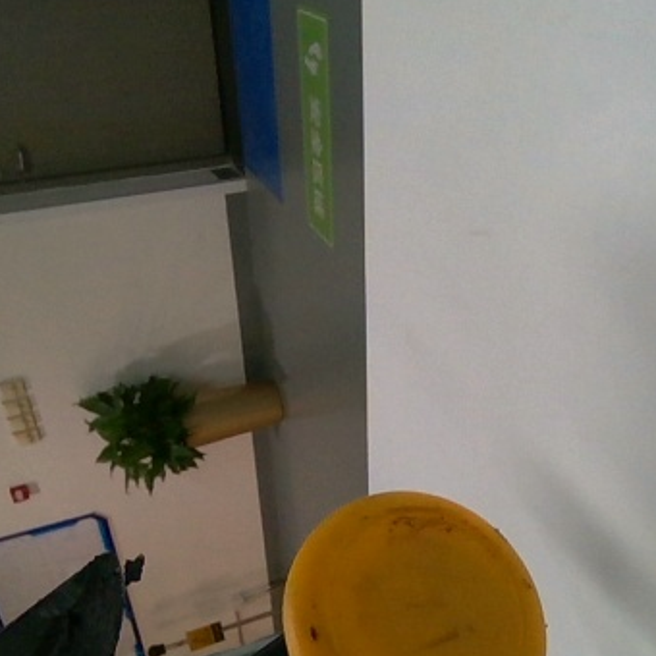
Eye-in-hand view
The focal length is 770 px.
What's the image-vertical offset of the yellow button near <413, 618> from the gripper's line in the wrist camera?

Down by 0.5 centimeters.

